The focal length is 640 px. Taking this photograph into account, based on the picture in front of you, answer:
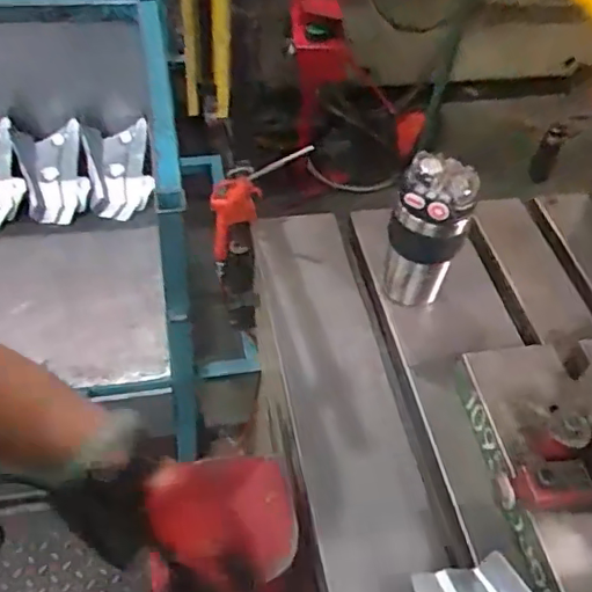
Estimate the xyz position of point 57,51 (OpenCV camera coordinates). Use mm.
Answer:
(-438, -448, 1168)

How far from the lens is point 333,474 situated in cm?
65.7

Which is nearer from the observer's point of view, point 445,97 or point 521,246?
point 521,246

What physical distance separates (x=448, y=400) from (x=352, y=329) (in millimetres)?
130

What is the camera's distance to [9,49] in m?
1.169

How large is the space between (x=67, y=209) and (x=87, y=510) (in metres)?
0.958

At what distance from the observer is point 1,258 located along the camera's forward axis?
1.189m

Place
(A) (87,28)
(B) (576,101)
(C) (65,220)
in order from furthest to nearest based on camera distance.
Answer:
1. (B) (576,101)
2. (C) (65,220)
3. (A) (87,28)

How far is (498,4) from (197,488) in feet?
7.274

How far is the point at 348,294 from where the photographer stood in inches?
30.32

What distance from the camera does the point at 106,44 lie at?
3.781 ft

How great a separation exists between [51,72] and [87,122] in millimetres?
117

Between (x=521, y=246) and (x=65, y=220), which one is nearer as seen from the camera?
(x=521, y=246)

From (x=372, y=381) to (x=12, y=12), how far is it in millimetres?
907

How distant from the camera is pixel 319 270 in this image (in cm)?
79.5

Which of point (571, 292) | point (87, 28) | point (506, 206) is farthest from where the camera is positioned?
point (87, 28)

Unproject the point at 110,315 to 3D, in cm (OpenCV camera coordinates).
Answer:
(-33.3, 3.5, 114.7)

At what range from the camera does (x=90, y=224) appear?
126.8cm

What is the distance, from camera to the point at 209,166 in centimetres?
140.1

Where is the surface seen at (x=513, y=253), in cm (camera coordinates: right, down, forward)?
(27.7, -5.5, 82.8)

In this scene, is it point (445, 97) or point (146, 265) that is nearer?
point (146, 265)

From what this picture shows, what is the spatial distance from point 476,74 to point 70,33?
1.827 meters

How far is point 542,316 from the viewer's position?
796mm
